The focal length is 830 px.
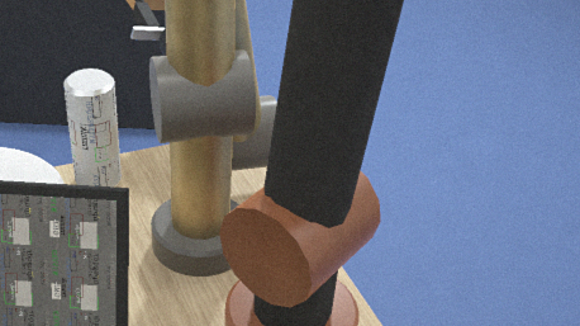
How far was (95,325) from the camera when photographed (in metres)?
0.678

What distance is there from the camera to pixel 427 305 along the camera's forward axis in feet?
6.141

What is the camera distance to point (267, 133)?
887 millimetres

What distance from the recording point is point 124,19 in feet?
7.005

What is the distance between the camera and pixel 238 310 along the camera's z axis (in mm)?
755

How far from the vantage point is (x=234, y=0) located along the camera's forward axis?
0.716 m

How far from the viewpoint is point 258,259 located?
26.63 inches
